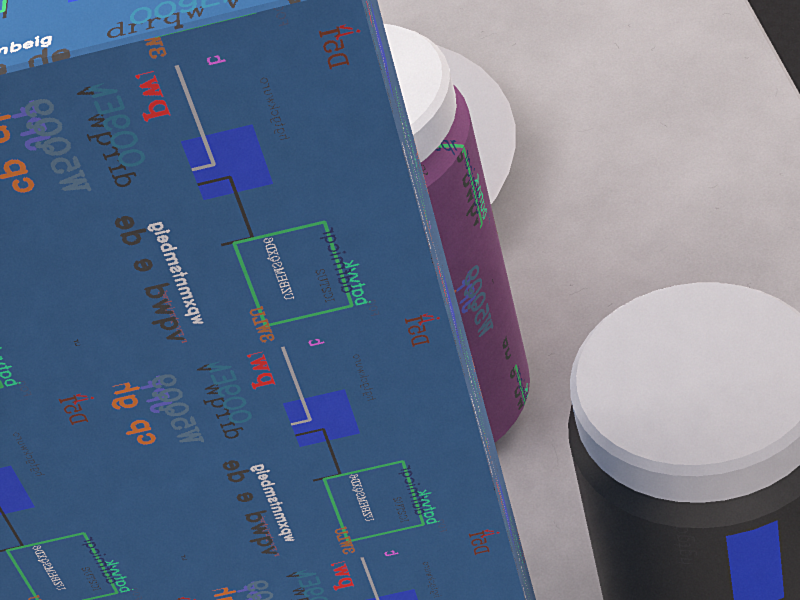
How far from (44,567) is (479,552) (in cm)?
10.0

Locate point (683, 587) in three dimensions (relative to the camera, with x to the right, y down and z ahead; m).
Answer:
(0.077, 0.078, 0.470)

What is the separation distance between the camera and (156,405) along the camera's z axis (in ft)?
1.169

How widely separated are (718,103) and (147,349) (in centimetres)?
42.0

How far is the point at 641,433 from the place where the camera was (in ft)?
1.472

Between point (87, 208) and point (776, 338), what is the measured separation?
21.5 cm

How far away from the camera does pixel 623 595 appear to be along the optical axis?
0.494 m

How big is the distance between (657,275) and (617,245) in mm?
24

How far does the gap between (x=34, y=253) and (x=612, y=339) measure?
0.647ft

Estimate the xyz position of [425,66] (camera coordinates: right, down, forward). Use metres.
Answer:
(0.008, -0.071, 0.527)

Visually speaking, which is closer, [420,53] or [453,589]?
[453,589]

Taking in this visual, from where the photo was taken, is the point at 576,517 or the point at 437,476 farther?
the point at 576,517

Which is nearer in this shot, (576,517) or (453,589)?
(453,589)

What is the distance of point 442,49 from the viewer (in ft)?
2.440

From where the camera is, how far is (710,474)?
0.437 meters

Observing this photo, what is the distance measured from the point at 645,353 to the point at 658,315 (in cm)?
1.4

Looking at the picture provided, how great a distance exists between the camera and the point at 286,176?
31.8 centimetres

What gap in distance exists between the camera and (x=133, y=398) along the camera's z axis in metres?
0.354

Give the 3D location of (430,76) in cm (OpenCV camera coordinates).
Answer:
(0.9, -6.8, 52.3)

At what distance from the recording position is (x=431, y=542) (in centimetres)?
39.8

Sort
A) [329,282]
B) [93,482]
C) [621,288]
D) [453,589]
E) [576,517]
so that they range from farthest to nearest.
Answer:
[621,288]
[576,517]
[453,589]
[93,482]
[329,282]

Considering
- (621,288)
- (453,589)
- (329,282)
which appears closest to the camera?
(329,282)

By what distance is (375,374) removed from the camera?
14.07 inches
